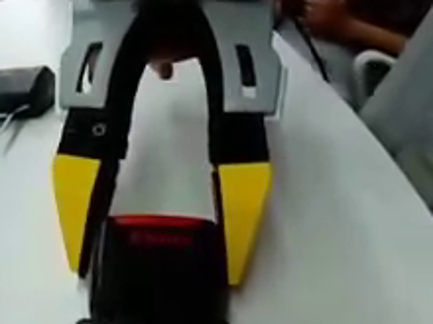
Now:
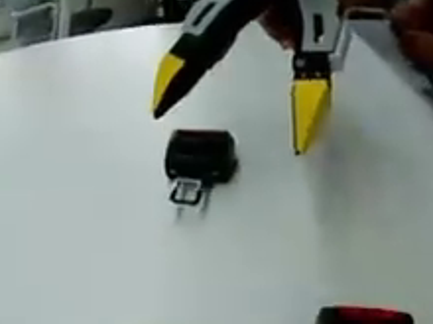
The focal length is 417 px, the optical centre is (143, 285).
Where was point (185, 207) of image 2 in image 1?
out of view
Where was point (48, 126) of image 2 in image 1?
out of view
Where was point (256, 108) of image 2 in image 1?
hidden
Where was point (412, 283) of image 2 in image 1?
hidden
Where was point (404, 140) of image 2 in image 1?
hidden
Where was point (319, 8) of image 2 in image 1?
moved
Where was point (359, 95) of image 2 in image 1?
hidden
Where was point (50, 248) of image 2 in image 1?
out of view
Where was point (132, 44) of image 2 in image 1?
out of view
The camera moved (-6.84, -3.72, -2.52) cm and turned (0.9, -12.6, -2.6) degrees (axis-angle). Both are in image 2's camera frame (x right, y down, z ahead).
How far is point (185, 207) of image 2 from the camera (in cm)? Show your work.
Same point in image 1: out of view, so can't triangulate
Depth: about 29.1 cm
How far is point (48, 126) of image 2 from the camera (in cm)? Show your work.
Same point in image 1: out of view, so can't triangulate
Depth: about 41.4 cm
